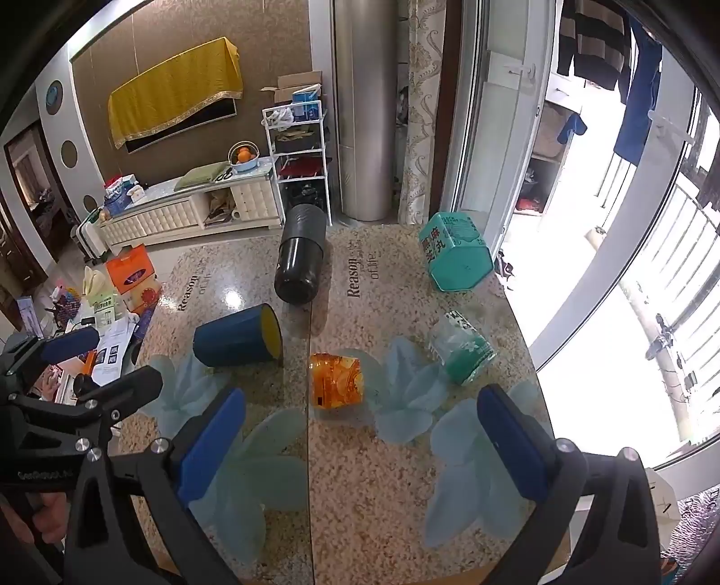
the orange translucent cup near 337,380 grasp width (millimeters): 56
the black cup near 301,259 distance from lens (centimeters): 39.1
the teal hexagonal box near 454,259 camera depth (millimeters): 374
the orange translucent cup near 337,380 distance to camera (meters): 0.283
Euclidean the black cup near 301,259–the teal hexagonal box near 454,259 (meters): 0.219
